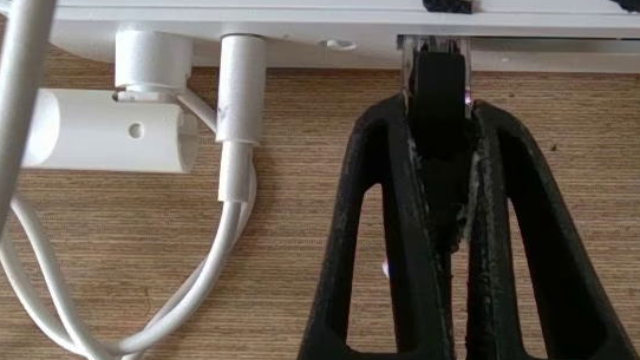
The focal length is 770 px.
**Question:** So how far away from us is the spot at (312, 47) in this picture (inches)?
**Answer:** 5.6 in

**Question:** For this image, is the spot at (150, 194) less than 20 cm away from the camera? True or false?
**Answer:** true

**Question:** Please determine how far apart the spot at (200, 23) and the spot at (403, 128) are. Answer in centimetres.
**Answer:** 4.2 cm

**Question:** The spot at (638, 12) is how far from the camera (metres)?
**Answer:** 0.119 m

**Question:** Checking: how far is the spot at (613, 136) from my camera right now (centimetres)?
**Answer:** 15.0 cm

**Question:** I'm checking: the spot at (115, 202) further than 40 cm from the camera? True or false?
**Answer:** false

